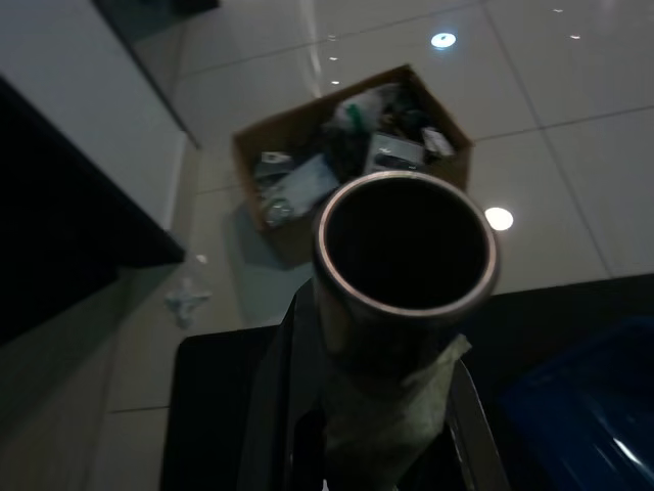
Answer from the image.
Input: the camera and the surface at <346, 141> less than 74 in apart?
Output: Yes.
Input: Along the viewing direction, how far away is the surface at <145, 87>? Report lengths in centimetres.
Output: 99.6 cm.
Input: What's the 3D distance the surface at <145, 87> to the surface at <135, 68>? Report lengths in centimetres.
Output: That's roughly 4.7 cm.
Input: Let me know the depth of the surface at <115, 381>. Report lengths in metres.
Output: 0.910 m.
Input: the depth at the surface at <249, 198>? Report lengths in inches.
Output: Approximately 34.6 in.
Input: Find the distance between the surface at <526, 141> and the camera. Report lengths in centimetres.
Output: I'd estimate 97.4 cm.
